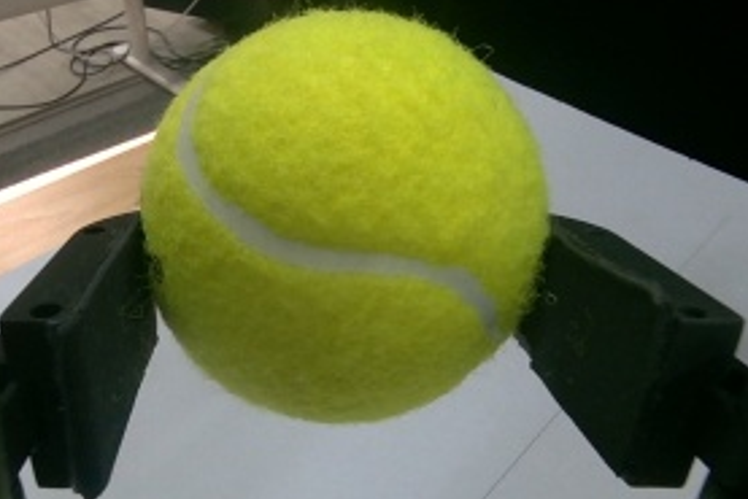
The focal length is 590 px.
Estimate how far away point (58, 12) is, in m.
2.295
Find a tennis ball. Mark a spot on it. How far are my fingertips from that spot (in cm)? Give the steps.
Where the fingertips would meet: pixel (324, 279), depth ≈ 10.8 cm
Tennis ball: pixel (344, 222), depth ≈ 6.5 cm
Ahead = object depth − fingertip depth = 6.5 − 10.8 = -4.3 cm
Right of the fingertips ≈ 0.0 cm
Down from the fingertips ≈ -0.4 cm
Distance = √(ahead² + right² + down²) = √((-4.3)² + 0.0² + (-0.4)²) = 4.3 cm
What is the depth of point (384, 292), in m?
0.067
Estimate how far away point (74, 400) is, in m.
0.075
